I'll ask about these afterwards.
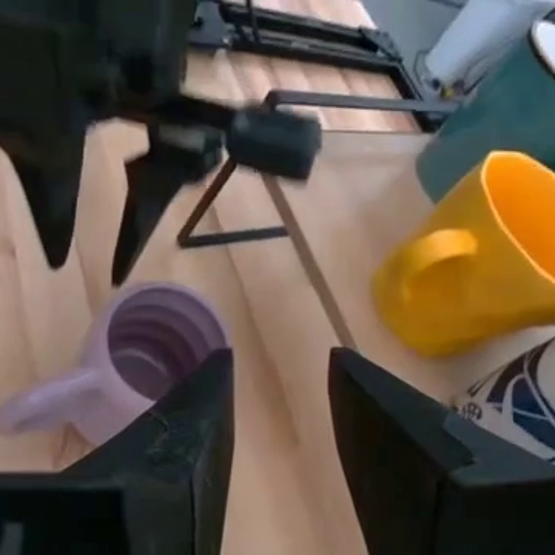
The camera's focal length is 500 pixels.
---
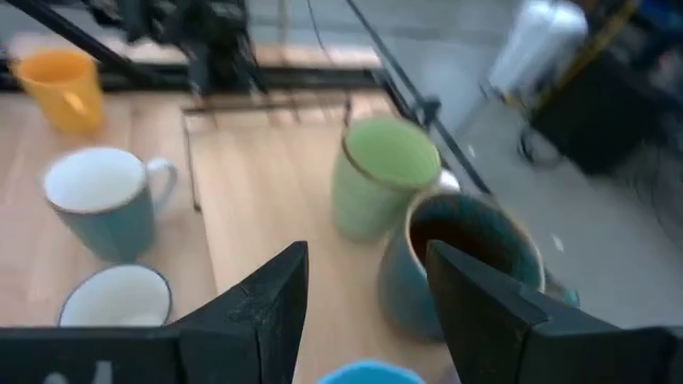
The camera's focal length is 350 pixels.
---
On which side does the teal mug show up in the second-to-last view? Right.
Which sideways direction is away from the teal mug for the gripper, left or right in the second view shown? Right.
